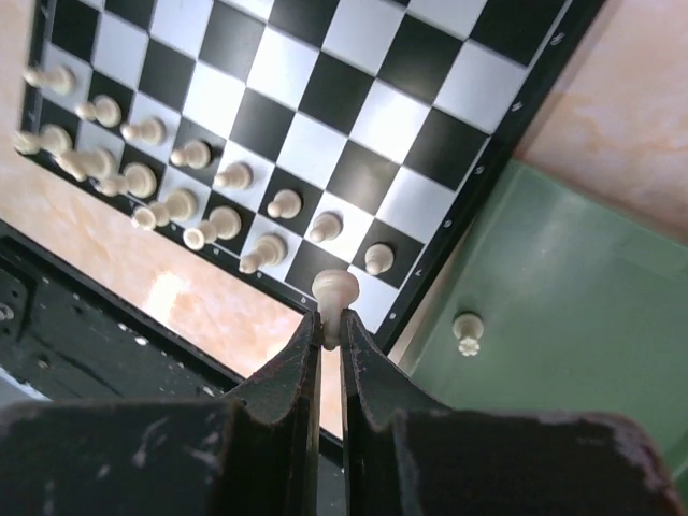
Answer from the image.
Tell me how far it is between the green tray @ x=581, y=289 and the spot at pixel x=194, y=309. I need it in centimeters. roughly 25.2 cm
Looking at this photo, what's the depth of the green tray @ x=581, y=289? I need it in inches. roughly 9.1 in
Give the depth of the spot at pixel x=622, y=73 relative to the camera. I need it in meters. roughly 0.197 m
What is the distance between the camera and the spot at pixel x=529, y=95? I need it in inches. roughly 7.7 in
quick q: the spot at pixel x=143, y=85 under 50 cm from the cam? yep
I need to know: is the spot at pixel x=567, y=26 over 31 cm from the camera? nope
